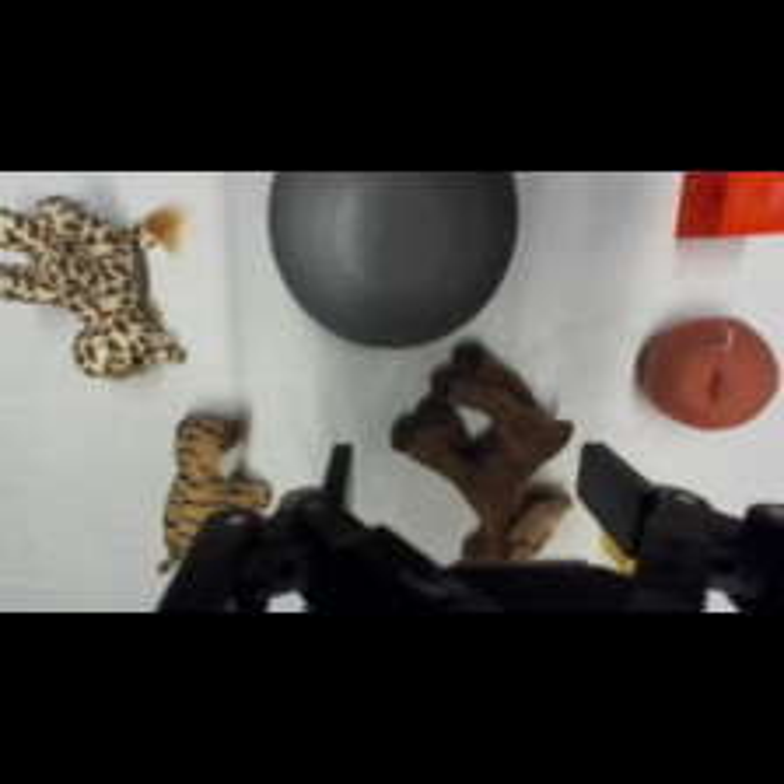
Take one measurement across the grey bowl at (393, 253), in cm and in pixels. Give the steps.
Physical size ≈ 17.7 cm
Opposite edges: (278, 260), (509, 260)
Size in pixels = 509 - 278 = 231 px
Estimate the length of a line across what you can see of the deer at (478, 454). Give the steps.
Physical size ≈ 16.3 cm
Opposite edges: (422, 402), (555, 526)
Size in pixels = √((555 - 422)² + (526 - 402)²) = 182 px
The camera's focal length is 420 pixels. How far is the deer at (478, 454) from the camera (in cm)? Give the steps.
Distance from the camera = focal length · physical size / size in pixels = 420 · 16.3 / 182 = 37.6 cm
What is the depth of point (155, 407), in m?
0.400
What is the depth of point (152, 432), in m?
0.407
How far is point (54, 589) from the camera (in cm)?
45.7
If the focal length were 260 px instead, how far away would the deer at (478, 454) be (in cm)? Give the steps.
Distance from the camera = focal length · physical size / size in pixels = 260 · 16.3 / 182 = 23.3 cm
